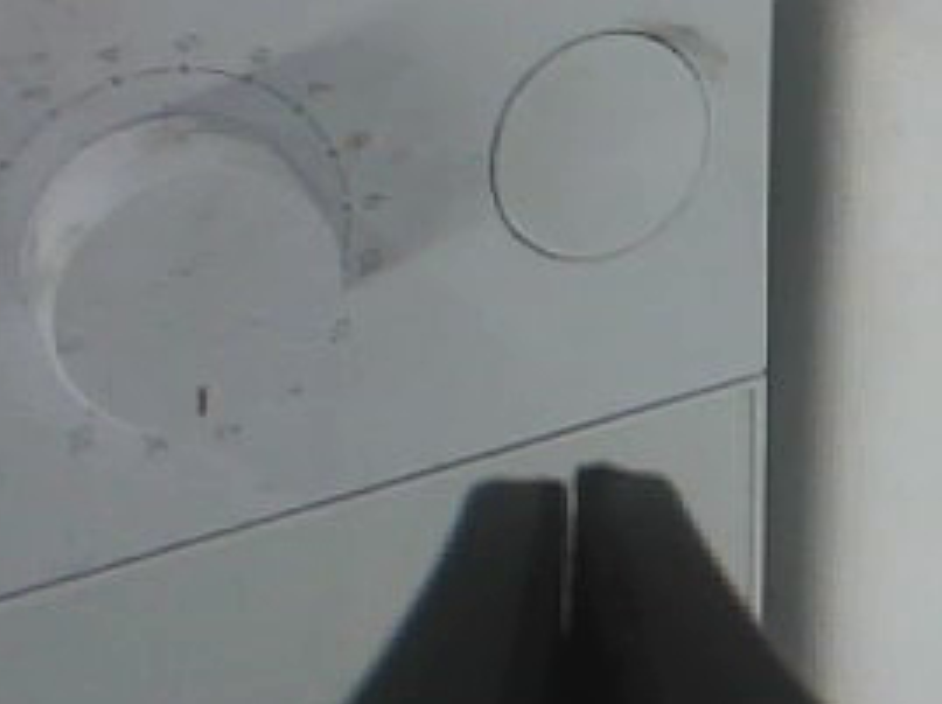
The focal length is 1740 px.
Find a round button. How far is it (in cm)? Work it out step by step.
Position in the image: (604, 134)
Opposite edges: (515, 232), (684, 63)
Size in pixels = √((684 − 515)² + (232 − 63)²) = 239 px
True size ≈ 3.4 cm
Distance = focal length × true size / size in pixels = 1740 × 3.4 / 239 = 24.8 cm
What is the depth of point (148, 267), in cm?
20.9
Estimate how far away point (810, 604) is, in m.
0.32
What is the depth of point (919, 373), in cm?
27.1
